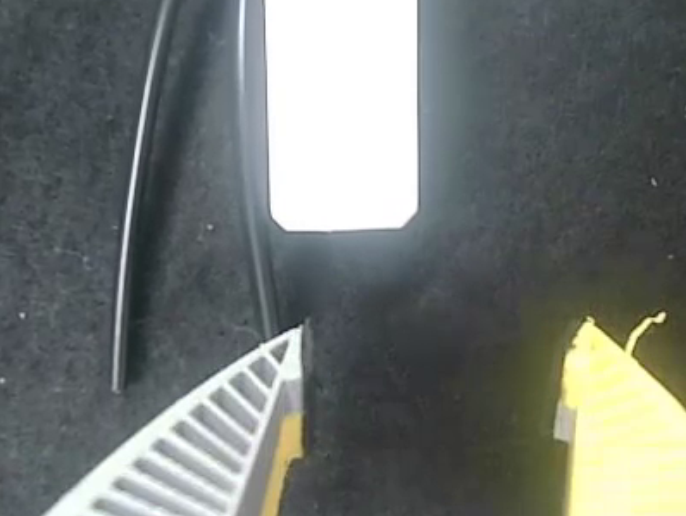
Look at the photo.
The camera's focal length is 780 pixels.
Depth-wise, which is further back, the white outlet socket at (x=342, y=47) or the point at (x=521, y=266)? The point at (x=521, y=266).
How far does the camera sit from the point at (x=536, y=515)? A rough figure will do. 14 cm.
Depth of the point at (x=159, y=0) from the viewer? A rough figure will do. 14 cm.
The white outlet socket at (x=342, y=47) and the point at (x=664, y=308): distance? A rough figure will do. 8 cm.
